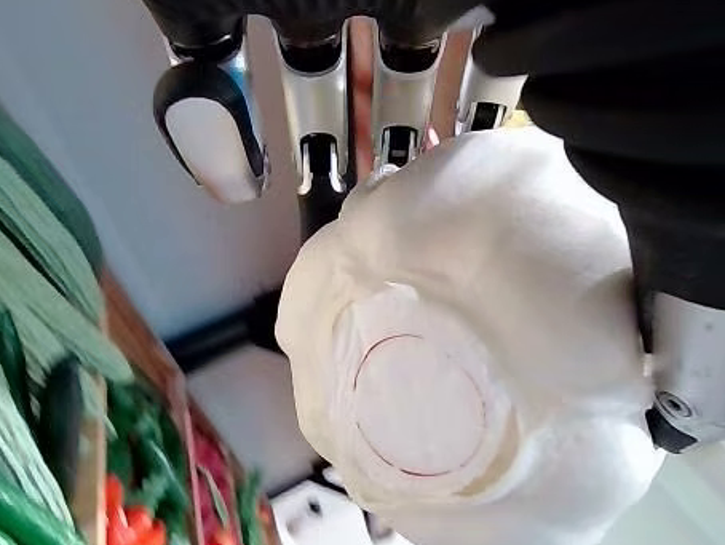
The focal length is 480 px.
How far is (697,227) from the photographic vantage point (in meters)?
0.06

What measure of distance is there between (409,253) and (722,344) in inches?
2.16

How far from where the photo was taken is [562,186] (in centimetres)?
9.2

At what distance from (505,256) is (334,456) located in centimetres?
5.8

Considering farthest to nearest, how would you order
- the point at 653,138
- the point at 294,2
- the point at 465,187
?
the point at 465,187, the point at 294,2, the point at 653,138

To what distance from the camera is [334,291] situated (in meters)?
0.10

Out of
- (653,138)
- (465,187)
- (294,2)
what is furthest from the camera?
(465,187)

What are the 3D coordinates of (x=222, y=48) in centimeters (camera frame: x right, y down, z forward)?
(-2.8, -4.5, 9.9)

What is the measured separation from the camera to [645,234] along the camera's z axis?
69mm

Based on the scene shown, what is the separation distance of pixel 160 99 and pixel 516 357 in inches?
3.48

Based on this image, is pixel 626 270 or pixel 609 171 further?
pixel 626 270

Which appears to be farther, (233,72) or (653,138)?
(233,72)

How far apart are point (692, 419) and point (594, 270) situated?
0.117 ft

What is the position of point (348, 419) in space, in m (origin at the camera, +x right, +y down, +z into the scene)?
(-0.003, 0.032, 0.102)

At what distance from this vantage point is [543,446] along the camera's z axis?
89mm

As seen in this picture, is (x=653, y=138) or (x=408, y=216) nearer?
(x=653, y=138)

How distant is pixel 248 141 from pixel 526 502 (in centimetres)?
10.2

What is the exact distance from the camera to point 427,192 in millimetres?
98

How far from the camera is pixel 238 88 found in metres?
0.10

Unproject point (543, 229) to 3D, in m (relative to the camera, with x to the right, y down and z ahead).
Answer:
(0.034, -0.008, 0.090)

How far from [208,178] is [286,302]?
0.138ft

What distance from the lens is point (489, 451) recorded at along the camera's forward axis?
0.294ft

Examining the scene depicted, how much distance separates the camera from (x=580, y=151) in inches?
2.59
